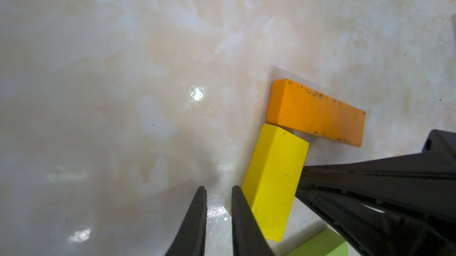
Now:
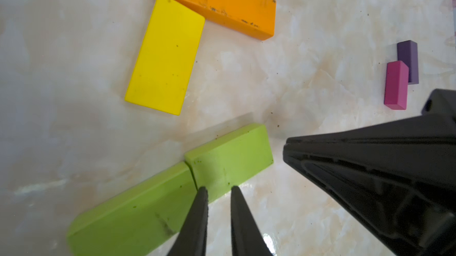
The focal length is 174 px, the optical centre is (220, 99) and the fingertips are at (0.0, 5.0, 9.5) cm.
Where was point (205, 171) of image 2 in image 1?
out of view
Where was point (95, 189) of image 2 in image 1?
out of view
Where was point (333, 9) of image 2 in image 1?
[407, 100]
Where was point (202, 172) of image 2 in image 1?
out of view
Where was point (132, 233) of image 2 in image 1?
out of view
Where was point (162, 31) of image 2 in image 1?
[277, 164]
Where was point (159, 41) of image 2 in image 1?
[273, 173]
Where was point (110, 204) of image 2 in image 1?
out of view
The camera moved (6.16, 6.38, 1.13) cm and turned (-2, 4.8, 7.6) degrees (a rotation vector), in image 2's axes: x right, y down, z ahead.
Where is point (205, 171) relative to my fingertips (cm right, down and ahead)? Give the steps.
Same point in image 1: out of view, so can't triangulate
Estimated depth ≈ 10.6 cm
Right of the camera ≈ -0.9 cm
Down from the camera ≈ 4.1 cm
From the fingertips = (right, down, depth) - fingertips = (-0.9, 4.1, 10.6) - (0.0, 5.0, 9.5) = (-0.9, -0.9, 1.1) cm
Would closing now pinch that exact spot? maybe
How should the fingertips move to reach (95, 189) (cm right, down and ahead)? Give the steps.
Same point in image 1: out of view, so can't triangulate
Estimated depth ≈ 9.3 cm
Right of the camera ≈ -6.7 cm
Down from the camera ≈ 4.5 cm
From the fingertips = (right, down, depth) - fingertips = (-6.7, 4.5, 9.3) - (0.0, 5.0, 9.5) = (-6.7, -0.5, -0.2) cm
Would closing now pinch that exact spot? no
